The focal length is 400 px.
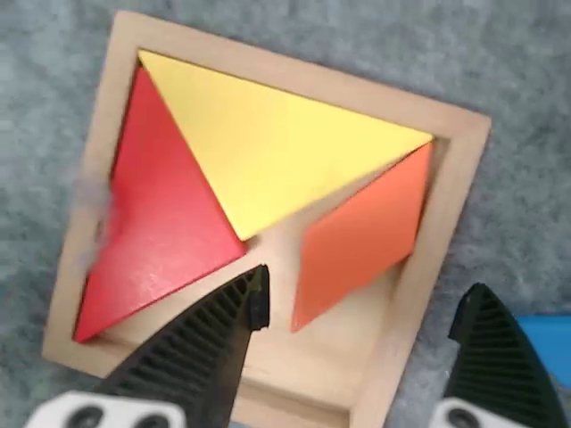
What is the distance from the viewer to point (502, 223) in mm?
133

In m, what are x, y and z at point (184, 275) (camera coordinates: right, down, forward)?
(-0.037, 0.020, 0.134)

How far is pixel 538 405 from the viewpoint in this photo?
7.6 centimetres

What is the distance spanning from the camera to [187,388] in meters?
0.080

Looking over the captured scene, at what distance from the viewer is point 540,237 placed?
0.132m

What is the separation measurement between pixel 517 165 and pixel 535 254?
1.19 inches

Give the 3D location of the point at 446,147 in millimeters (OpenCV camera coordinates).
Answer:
(48, -21, 126)

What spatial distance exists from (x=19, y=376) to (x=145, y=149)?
10.6cm

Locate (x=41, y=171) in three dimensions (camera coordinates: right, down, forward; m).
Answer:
(-0.090, -0.015, 0.144)

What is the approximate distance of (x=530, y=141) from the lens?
12.9 centimetres

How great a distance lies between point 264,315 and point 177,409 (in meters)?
0.044

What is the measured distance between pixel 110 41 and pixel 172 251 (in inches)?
2.75

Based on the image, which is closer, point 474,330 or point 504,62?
point 474,330

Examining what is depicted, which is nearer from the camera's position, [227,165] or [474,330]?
[474,330]

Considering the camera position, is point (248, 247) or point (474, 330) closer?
point (474, 330)

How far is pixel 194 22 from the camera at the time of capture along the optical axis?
133 mm

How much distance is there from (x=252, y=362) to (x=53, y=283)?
0.261 ft

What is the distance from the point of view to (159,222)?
0.132 metres

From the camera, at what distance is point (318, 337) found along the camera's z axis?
0.460 ft

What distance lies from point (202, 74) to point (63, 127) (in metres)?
0.056

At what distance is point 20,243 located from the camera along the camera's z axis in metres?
0.148
